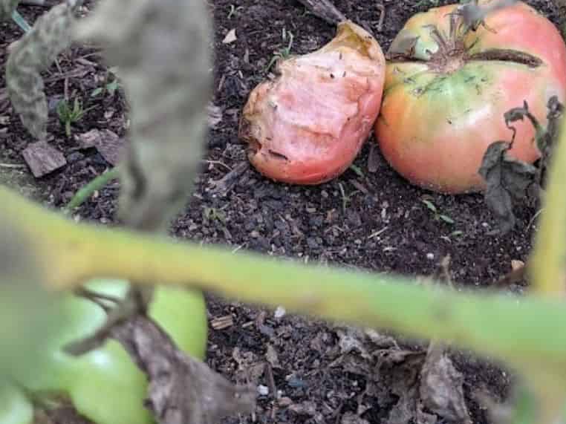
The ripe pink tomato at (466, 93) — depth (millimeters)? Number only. 679
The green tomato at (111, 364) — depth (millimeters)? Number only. 470
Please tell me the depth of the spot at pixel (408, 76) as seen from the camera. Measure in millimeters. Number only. 704
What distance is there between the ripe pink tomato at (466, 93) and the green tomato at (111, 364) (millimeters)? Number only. 257
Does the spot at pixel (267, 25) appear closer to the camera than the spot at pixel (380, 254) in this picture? no
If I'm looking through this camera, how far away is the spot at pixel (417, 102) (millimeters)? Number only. 684
